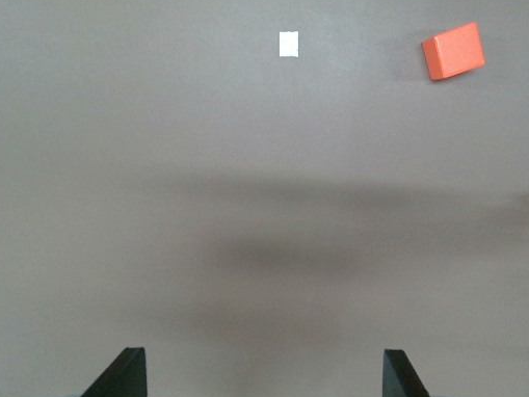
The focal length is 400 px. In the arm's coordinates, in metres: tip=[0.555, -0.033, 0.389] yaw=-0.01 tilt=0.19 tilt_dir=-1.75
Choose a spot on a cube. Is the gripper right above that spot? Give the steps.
Cube: pixel (452, 51)
Going straight down, the gripper lands at: (292, 173)
Offset right in the image ~ 0.188 m
Offset up in the image ~ 0.148 m
Image right, in the arm's axes = (cos(yaw), sin(yaw)) = (cos(-0.01), sin(-0.01)) = (1.000, -0.010)
Image up, in the arm's axes = (-sin(yaw), cos(yaw)) = (0.010, 1.000)
Move = offset right * image right + offset up * image up = 0.188 * (1.000, -0.010) + 0.148 * (0.010, 1.000) = (0.189, 0.146) m
Goal = tip + move = (0.555, -0.033) + (0.189, 0.146) = (0.744, 0.113) m
Distance to move = sqrt(0.189**2 + 0.146**2) = 0.239 m
Lined up (within 0.02 m)? 0.239 >= 0.02, so no
